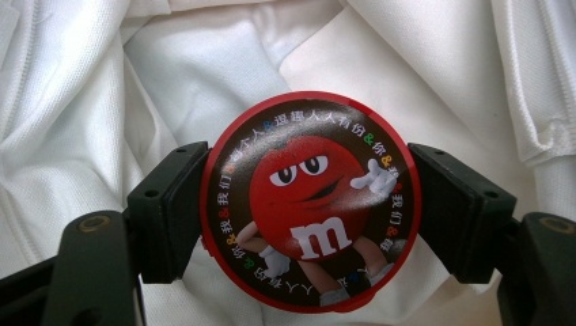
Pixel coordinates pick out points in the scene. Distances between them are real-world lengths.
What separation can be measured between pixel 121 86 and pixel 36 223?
0.065m

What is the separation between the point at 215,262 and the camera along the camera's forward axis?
0.132 metres

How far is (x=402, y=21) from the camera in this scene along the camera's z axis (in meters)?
0.134

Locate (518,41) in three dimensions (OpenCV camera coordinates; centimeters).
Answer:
(8.7, -4.6, 11.0)

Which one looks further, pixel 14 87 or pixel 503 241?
pixel 14 87

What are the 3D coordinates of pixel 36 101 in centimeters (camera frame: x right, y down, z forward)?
(-10.1, -2.5, 11.8)

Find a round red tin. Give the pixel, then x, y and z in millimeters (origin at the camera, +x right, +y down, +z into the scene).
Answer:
(310, 203), at (6, 10, 75)

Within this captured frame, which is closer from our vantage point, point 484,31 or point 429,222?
point 429,222

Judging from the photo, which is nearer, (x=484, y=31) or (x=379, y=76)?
(x=484, y=31)

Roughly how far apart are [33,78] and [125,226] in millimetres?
97

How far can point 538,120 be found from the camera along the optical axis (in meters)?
0.102

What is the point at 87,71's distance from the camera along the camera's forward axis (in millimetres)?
122

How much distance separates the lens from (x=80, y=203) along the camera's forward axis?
11.7 centimetres

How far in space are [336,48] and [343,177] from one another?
0.376 feet

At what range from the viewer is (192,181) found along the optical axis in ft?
0.260

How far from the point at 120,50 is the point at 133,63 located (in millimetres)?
35

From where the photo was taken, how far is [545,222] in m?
0.065

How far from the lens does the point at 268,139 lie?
0.076m
